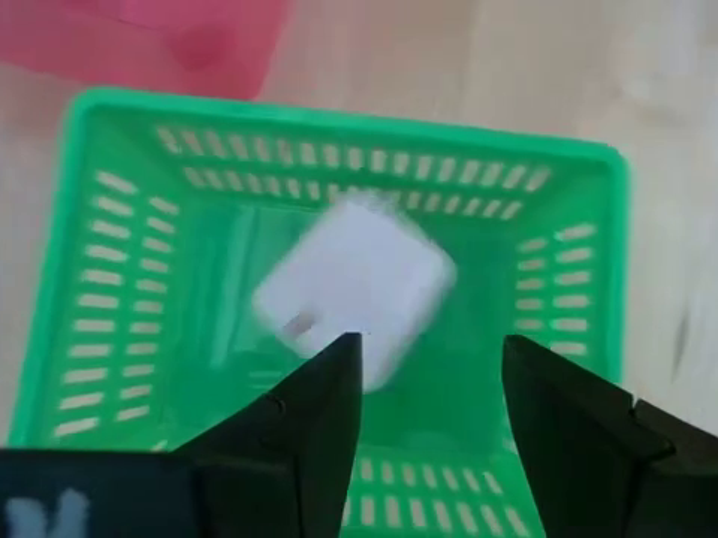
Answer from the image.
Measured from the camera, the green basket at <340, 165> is 148 millimetres away.
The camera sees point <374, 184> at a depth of 158 millimetres.
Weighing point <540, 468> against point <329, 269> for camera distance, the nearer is point <540, 468>.
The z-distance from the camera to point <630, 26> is 198 millimetres.
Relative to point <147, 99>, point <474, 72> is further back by 64 millimetres.
